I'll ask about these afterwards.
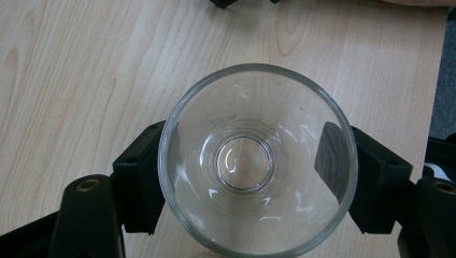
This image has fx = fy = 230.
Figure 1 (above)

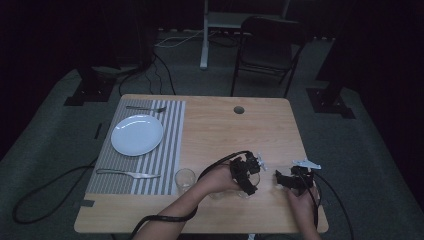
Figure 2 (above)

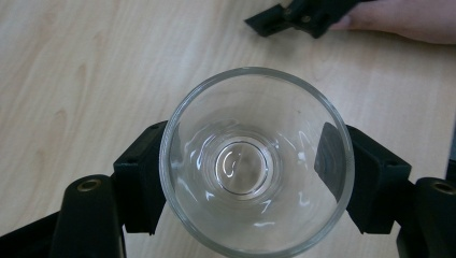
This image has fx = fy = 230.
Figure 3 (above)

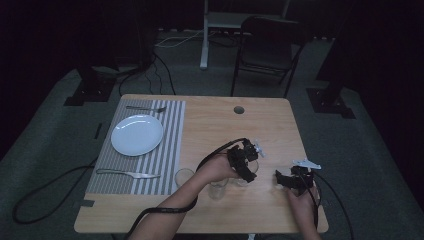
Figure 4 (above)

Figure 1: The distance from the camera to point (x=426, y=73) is 7 inches.
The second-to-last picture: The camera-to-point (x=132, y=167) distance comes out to 3 inches.
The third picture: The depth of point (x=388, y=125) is 8 inches.
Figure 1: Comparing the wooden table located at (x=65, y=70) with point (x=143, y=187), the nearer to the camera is point (x=143, y=187).
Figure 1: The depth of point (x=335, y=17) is 8 inches.
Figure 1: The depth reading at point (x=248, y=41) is 8 inches.
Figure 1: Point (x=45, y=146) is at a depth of 7 inches.
